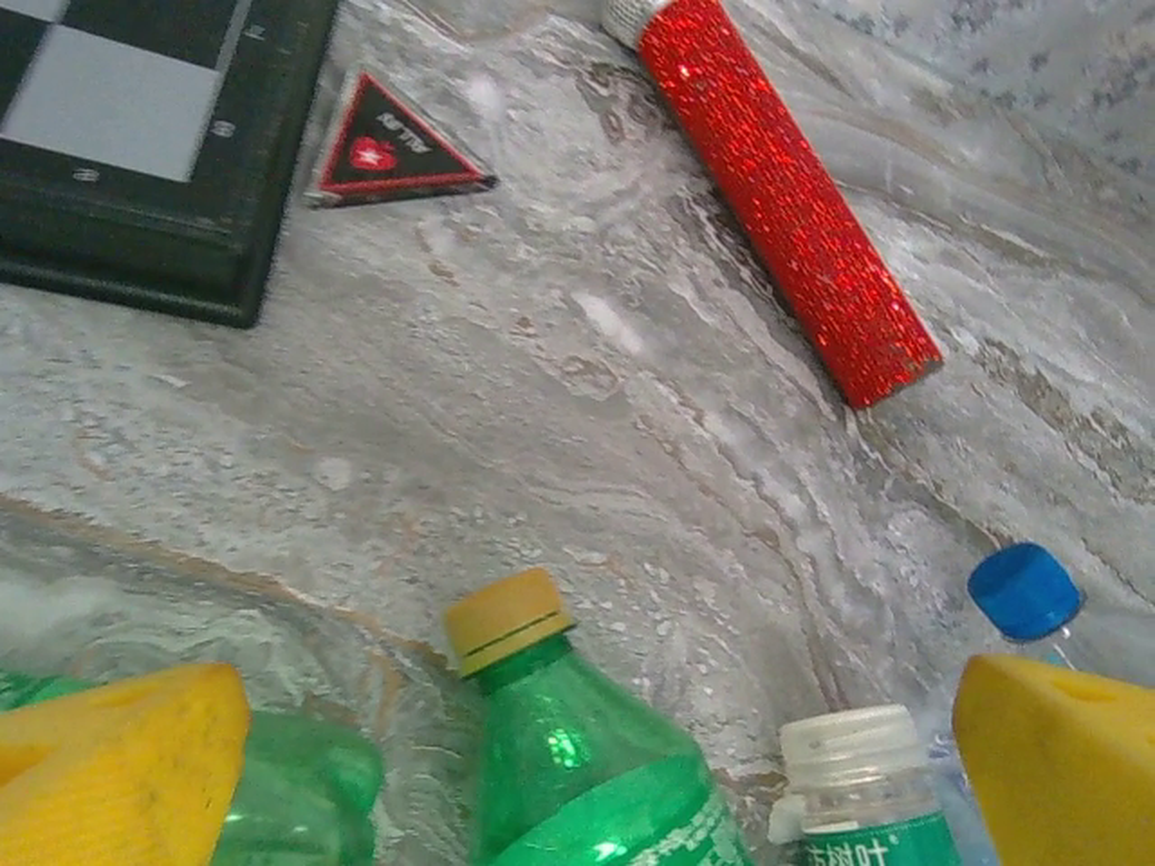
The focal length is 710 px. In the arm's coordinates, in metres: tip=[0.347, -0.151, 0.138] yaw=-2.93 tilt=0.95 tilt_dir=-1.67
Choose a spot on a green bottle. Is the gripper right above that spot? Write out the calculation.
Green bottle: at (591, 776)
Spot straight below the gripper: (430, 734)
Gap right in the picture ≈ 0.026 m
Gap up in the picture ≈ -0.010 m
Picture right, in the arm's axes = (cos(yaw), sin(yaw)) = (cos(-2.93), sin(-2.93)) = (-0.978, -0.210)
Picture up, in the arm's axes = (-sin(yaw), cos(yaw)) = (0.210, -0.978)
Move = gap right × picture right + gap up × picture up = 0.026 × (-0.978, -0.210) + (-0.010) × (0.210, -0.978) = (-0.028, 0.004) m
Goal = tip + move = (0.347, -0.151) + (-0.028, 0.004) = (0.319, -0.147) m
Length of the move = √((-0.028)² + 0.004²) = 0.028 m
Lined up (within 0.02 m)? 0.028 ≥ 0.02, so no
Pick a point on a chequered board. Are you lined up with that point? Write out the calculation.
Chequered board: at (110, 82)
Spot straight below the gripper: (430, 734)
Gap right in the picture ≈ -0.107 m
Gap up in the picture ≈ 0.157 m
Picture right, in the arm's axes = (cos(yaw), sin(yaw)) = (cos(-2.93), sin(-2.93)) = (-0.978, -0.210)
Picture up, in the arm's axes = (-sin(yaw), cos(yaw)) = (0.210, -0.978)
Move = gap right × picture right + gap up × picture up = -0.107 × (-0.978, -0.210) + 0.157 × (0.210, -0.978) = (0.138, -0.131) m
Goal = tip + move = (0.347, -0.151) + (0.138, -0.131) = (0.485, -0.282) m
Length of the move = √(0.138² + (-0.131)²) = 0.190 m
Lined up (within 0.02 m)? 0.190 ≥ 0.02, so no
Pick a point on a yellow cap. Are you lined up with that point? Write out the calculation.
Yellow cap: at (498, 621)
Spot straight below the gripper: (430, 734)
Gap right in the picture ≈ 0.006 m
Gap up in the picture ≈ 0.024 m
Picture right, in the arm's axes = (cos(yaw), sin(yaw)) = (cos(-2.93), sin(-2.93)) = (-0.978, -0.210)
Picture up, in the arm's axes = (-sin(yaw), cos(yaw)) = (0.210, -0.978)
Move = gap right × picture right + gap up × picture up = 0.006 × (-0.978, -0.210) + 0.024 × (0.210, -0.978) = (-0.001, -0.025) m
Goal = tip + move = (0.347, -0.151) + (-0.001, -0.025) = (0.346, -0.176) m
Length of the move = √((-0.001)² + (-0.025)²) = 0.025 m
Lined up (within 0.02 m)? 0.025 ≥ 0.02, so no
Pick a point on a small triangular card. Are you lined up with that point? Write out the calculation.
Small triangular card: at (383, 154)
Spot straight below the gripper: (430, 734)
Gap right in the picture ≈ -0.037 m
Gap up in the picture ≈ 0.189 m
Picture right, in the arm's axes = (cos(yaw), sin(yaw)) = (cos(-2.93), sin(-2.93)) = (-0.978, -0.210)
Picture up, in the arm's axes = (-sin(yaw), cos(yaw)) = (0.210, -0.978)
Move = gap right × picture right + gap up × picture up = -0.037 × (-0.978, -0.210) + 0.189 × (0.210, -0.978) = (0.076, -0.177) m
Goal = tip + move = (0.347, -0.151) + (0.076, -0.177) = (0.423, -0.328) m
Length of the move = √(0.076² + (-0.177)²) = 0.193 m
Lined up (within 0.02 m)? 0.193 ≥ 0.02, so no
